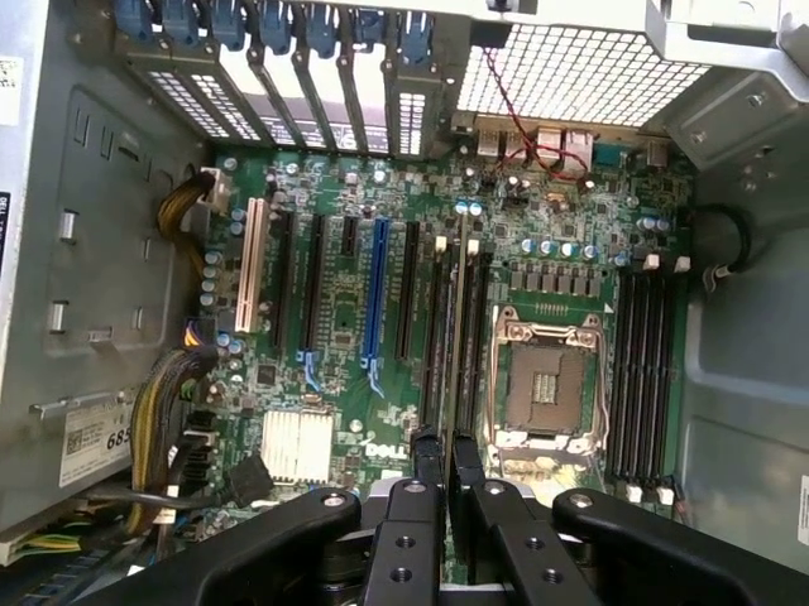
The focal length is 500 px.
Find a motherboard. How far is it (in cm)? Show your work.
Position in the image: (386, 297)
Endpoints: (194, 330), (682, 321)
Size in pixels = sqrt((682 - 194)^2 + (330 - 321)^2) = 488 px
True size ≈ 31.4 cm
Distance from the camera = focal length * true size / size in pixels = 500 * 31.4 / 488 = 32.2 cm
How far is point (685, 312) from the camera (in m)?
0.329
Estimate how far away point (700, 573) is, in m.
0.079
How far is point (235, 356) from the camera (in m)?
0.328
